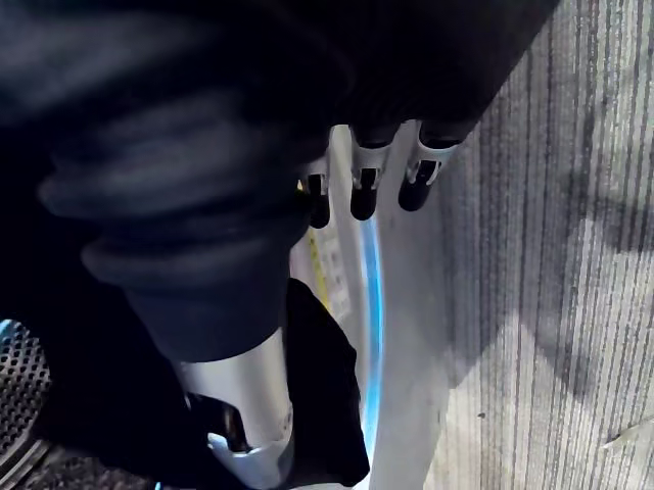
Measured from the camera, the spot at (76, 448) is 90 mm away.
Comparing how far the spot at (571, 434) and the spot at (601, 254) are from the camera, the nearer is the spot at (601, 254).
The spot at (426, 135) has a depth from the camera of 123 mm.
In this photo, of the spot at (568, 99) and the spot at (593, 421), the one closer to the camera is the spot at (568, 99).
